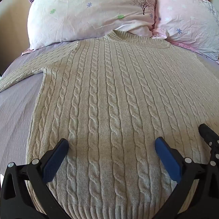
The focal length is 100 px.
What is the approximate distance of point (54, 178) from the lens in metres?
0.086

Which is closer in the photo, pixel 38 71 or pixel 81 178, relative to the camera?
pixel 81 178

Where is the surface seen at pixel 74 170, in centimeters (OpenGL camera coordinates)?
(-3.8, -6.5, -9.4)

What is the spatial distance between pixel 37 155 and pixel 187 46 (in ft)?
1.957

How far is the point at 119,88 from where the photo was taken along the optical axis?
15.6cm

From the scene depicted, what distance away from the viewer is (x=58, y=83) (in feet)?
0.545

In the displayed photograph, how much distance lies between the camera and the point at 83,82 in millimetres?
166

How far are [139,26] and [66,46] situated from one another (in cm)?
26.0

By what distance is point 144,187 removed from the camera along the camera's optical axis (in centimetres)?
8.1

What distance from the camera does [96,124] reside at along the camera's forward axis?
4.90 inches

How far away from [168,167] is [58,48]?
394 mm

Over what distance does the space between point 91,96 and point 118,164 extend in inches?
3.91

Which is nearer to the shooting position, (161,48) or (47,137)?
(47,137)

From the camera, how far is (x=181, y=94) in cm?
14.9

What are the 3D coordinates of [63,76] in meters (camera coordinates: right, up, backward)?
(-0.085, 0.061, -0.174)

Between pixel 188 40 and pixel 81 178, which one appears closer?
pixel 81 178

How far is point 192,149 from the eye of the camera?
0.320 ft
